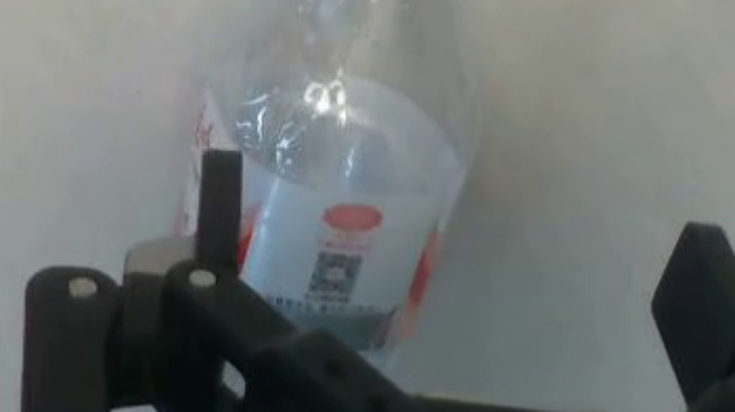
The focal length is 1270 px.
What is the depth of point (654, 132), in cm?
35.4
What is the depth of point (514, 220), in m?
0.369
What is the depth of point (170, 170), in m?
0.350
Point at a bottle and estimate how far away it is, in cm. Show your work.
Position in the image: (344, 145)
Edge pixels: (206, 99), (472, 114)
Size in the image = √((472 − 206)² + (114 − 99)²) = 266 px
Physical size ≈ 6.3 cm
Distance = focal length × physical size / size in the image = 1270 × 6.3 / 266 = 30.1 cm
